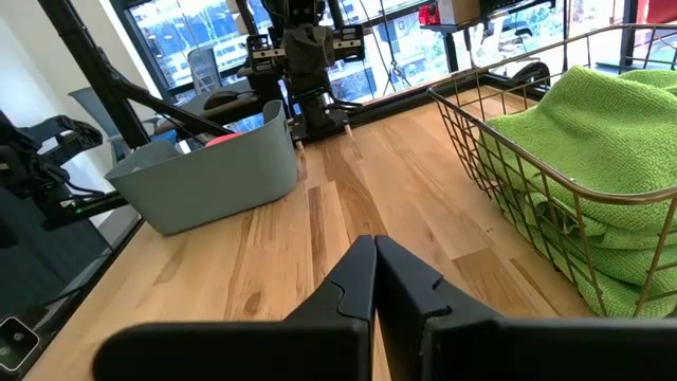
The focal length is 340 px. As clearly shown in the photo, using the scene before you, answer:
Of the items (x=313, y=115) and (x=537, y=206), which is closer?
(x=537, y=206)

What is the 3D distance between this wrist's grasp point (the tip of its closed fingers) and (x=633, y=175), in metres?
0.19

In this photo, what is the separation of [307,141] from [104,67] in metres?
0.40

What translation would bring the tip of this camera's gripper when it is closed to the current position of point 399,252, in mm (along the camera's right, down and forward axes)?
(4, -2, -19)

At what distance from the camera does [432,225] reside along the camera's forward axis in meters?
0.37

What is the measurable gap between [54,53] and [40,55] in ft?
0.37

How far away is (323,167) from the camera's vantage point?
60.7cm

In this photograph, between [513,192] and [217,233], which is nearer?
[513,192]

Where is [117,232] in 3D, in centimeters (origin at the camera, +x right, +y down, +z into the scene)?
(-203.6, 36.9, 305.0)

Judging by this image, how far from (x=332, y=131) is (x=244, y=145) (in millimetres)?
290

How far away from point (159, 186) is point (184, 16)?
341.7 cm

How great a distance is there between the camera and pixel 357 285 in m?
0.07

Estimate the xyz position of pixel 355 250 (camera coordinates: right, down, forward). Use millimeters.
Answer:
(3, 16, 92)

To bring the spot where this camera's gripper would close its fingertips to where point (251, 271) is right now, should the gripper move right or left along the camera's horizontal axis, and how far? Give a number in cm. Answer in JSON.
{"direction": "left", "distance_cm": 12.0}

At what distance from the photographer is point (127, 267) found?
0.50 meters

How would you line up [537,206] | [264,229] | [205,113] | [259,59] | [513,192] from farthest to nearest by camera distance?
[205,113], [259,59], [264,229], [513,192], [537,206]

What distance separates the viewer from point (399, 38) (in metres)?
3.46

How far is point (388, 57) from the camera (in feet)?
11.57

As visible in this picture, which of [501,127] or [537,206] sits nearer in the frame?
[537,206]

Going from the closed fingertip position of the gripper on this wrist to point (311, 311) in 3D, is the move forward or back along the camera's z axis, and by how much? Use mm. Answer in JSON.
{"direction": "back", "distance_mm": 48}

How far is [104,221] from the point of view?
3308 millimetres

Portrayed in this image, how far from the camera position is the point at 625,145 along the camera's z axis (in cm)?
21.8

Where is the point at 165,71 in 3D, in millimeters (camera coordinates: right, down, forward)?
(-1798, -1195, 3410)

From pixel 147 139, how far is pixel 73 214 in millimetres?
258

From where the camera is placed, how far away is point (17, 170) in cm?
67.5

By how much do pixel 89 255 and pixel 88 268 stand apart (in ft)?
0.38

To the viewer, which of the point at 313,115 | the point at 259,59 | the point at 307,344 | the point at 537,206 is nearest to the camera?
the point at 307,344
